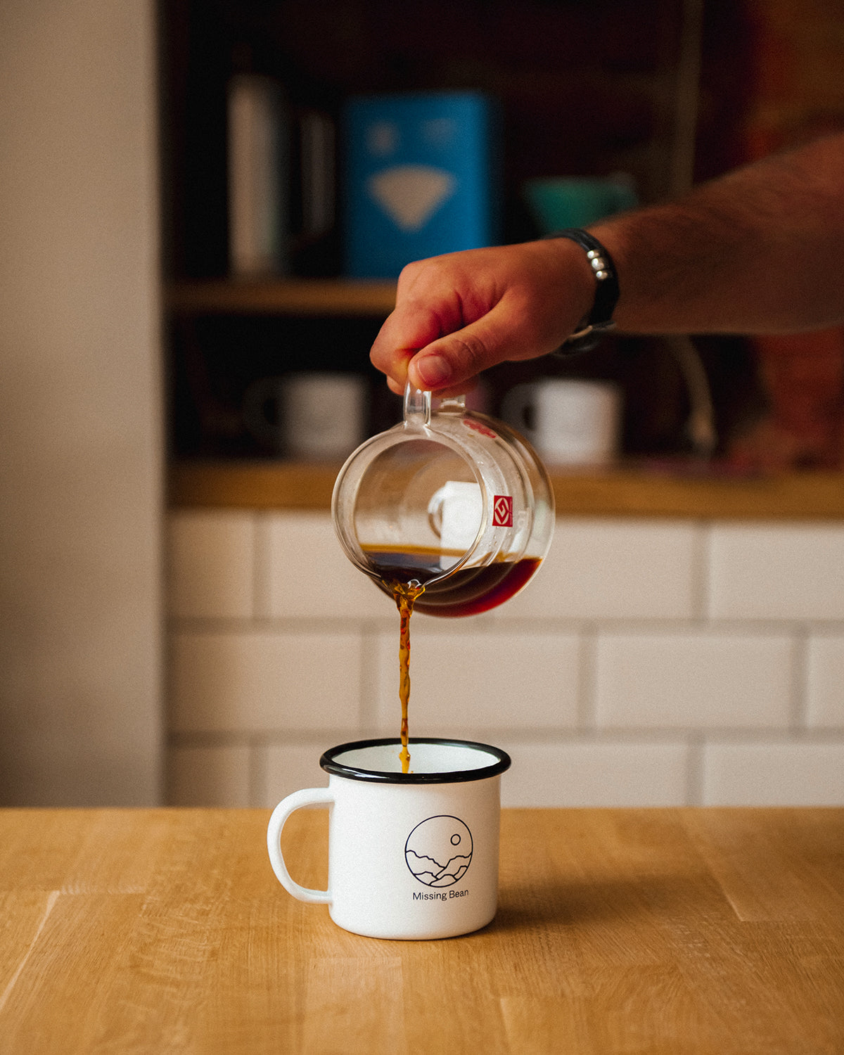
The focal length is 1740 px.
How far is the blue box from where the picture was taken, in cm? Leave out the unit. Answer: 153
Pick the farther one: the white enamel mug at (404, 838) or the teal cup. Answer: teal cup
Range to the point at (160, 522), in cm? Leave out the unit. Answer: 145
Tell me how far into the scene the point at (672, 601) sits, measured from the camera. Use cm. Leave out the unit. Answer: 151
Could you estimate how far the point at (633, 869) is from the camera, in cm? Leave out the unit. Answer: 92
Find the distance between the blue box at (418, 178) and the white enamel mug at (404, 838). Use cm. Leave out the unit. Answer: 82
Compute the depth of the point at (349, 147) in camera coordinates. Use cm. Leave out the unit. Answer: 154
